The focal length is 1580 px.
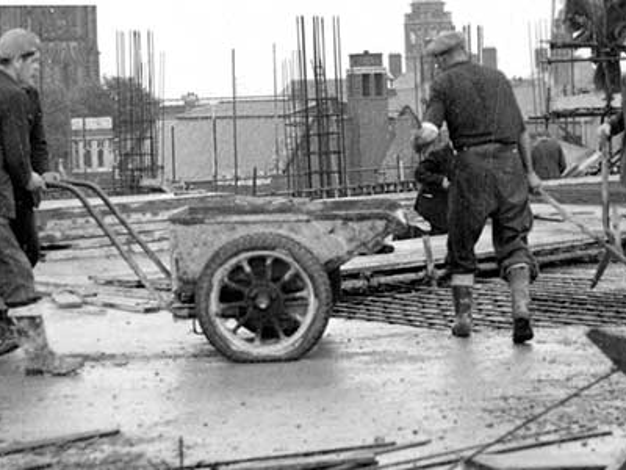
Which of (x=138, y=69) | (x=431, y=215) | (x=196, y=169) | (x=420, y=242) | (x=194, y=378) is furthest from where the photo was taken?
(x=196, y=169)

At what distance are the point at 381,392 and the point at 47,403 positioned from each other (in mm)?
1369

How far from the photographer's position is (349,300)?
10.5 metres

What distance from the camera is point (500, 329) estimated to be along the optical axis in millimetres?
8509

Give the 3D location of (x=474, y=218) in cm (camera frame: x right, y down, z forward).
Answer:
(84, -9, 822)

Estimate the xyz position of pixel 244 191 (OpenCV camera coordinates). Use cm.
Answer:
(-208, -132, 4875)

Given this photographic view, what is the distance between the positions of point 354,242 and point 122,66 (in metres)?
43.5

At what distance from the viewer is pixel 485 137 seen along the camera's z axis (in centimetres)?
826

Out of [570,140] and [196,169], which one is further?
[196,169]

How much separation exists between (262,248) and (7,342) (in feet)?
5.12

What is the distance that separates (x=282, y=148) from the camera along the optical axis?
69397mm

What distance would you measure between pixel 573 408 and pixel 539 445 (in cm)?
82

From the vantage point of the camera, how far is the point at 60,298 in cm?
1127

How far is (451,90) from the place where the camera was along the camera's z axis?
8.30 m

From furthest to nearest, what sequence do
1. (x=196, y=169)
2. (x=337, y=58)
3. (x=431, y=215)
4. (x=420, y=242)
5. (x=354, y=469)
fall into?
(x=196, y=169) → (x=337, y=58) → (x=420, y=242) → (x=431, y=215) → (x=354, y=469)

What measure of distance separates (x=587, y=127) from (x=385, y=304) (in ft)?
155

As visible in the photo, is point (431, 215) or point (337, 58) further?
point (337, 58)

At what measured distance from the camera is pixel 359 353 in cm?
775

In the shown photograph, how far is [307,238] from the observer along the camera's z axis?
25.5 ft

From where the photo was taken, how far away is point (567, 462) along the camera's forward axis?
14.8ft

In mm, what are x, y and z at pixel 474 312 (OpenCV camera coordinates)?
(974, 467, 9482)

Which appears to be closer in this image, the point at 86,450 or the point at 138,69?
the point at 86,450

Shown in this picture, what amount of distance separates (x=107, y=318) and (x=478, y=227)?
9.42 feet
